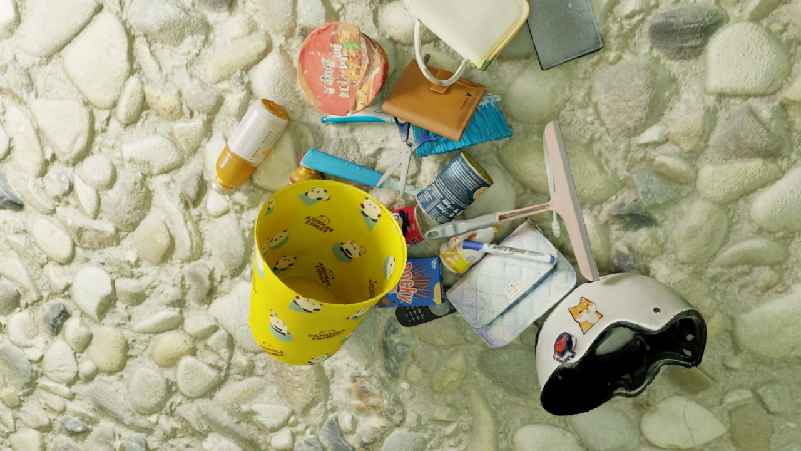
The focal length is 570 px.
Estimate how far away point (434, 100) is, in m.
0.871
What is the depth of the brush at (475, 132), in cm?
95.2
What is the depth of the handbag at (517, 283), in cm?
95.0
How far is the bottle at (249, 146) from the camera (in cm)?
101.4
